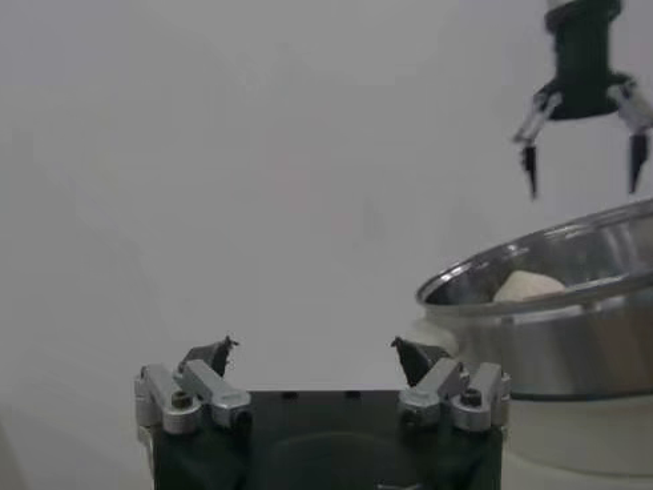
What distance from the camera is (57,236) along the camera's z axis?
2.136 feet

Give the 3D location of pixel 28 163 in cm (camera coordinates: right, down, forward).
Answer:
(-46.2, -12.7, 63.9)

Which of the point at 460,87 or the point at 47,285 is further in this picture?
the point at 460,87

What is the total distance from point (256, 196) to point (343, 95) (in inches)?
8.58

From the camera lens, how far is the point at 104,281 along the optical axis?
0.67 meters

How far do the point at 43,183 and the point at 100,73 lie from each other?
0.628 feet

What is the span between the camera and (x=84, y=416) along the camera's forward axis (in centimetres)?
66.8

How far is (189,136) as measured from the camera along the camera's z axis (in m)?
0.68

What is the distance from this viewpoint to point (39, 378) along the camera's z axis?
655 mm

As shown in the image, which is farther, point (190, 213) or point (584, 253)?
point (190, 213)

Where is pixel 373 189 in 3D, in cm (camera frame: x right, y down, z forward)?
(7.5, -9.1, 72.9)

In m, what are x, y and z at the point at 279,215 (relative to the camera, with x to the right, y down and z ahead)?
(-0.077, -0.049, 0.706)

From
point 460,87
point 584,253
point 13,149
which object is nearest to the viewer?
point 584,253

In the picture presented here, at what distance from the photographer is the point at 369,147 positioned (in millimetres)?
726

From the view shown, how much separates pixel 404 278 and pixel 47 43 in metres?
0.67

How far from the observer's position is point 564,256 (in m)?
0.50

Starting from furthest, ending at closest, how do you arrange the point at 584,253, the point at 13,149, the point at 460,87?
the point at 460,87 → the point at 13,149 → the point at 584,253

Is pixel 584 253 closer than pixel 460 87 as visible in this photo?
Yes

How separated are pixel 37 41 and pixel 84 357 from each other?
1.619ft

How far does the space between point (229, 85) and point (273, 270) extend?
0.993ft

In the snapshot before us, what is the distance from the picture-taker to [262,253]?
0.70 metres

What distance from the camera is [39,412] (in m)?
0.66

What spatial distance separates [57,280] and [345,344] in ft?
1.55
